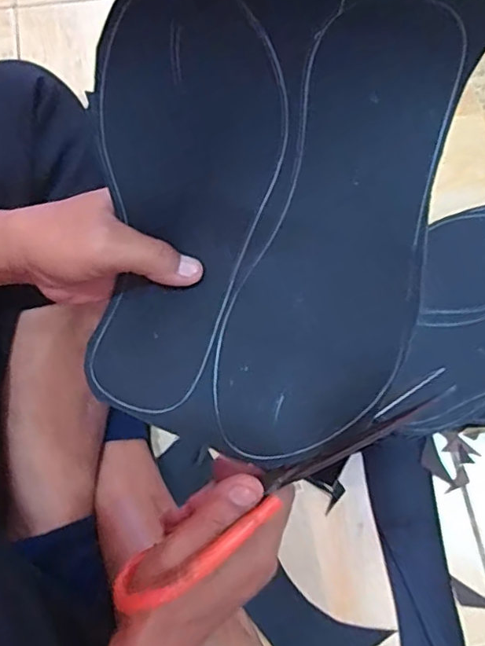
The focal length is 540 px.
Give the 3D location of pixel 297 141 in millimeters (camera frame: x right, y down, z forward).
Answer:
(28, -97, 294)

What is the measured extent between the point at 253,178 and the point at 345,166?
4.9 centimetres

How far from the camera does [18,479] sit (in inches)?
15.98

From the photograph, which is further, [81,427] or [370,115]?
[81,427]

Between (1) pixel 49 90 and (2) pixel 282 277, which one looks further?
(1) pixel 49 90

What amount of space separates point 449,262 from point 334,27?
0.354 m

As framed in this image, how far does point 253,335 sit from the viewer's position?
1.069ft

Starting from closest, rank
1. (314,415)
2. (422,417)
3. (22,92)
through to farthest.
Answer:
(314,415) → (22,92) → (422,417)

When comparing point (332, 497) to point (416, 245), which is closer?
point (416, 245)

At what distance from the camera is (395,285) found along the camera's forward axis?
309 millimetres

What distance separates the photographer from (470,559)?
53.7 centimetres

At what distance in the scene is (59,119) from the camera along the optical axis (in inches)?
15.93

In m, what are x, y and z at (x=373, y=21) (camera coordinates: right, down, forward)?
(0.059, -0.138, 0.257)

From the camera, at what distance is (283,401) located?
318mm

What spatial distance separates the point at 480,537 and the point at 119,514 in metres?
0.344

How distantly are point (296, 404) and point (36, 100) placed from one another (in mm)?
297

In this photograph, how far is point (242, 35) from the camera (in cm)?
25.7

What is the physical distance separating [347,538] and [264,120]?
1.311ft

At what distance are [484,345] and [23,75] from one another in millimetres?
472

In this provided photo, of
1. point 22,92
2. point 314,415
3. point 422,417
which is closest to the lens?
point 314,415

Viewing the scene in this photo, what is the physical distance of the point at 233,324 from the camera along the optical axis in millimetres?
327

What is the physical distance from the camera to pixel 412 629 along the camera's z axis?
1.670 ft

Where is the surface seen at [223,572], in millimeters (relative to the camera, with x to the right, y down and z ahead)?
(-11, 137, 299)
